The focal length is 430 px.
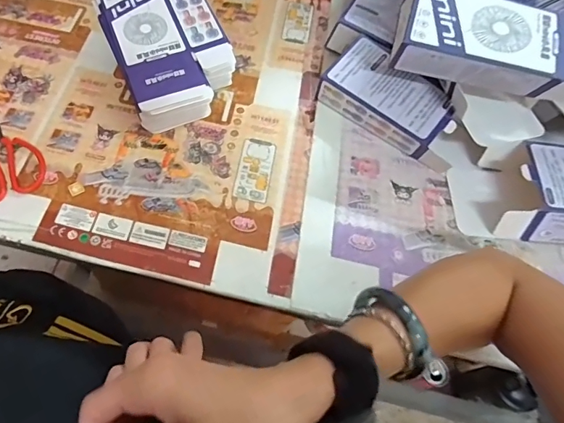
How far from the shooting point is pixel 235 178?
17.73 inches

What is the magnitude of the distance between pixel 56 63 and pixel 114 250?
255 millimetres

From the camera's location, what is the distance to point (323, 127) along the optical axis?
0.496m

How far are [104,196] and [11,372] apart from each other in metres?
0.199

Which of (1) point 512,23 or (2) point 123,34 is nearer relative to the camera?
(1) point 512,23

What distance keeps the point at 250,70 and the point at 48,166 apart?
0.862ft

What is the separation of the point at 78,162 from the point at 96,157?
0.063ft

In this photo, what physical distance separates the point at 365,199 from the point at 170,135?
21.9cm

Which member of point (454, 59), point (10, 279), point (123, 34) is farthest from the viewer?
point (10, 279)

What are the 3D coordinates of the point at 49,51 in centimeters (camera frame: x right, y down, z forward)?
(-28.7, -19.7, 47.1)

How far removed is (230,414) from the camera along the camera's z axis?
0.796ft

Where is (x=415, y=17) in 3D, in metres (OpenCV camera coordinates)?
(0.121, -0.181, 0.401)

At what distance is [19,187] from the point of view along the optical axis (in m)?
0.395

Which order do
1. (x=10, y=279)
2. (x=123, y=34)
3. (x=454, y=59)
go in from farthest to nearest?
1. (x=10, y=279)
2. (x=123, y=34)
3. (x=454, y=59)

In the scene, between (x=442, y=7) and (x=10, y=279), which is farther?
(x=10, y=279)

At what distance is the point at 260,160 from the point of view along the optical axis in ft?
1.528

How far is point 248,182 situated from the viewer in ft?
1.481

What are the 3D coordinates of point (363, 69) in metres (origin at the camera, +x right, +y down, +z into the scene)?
(0.087, -0.158, 0.476)

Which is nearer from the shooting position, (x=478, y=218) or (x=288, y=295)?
(x=288, y=295)

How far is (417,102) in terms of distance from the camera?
47.4 cm

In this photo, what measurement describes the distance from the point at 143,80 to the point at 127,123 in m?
0.052

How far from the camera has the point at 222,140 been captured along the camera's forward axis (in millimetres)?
467

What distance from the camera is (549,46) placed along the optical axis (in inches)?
16.05
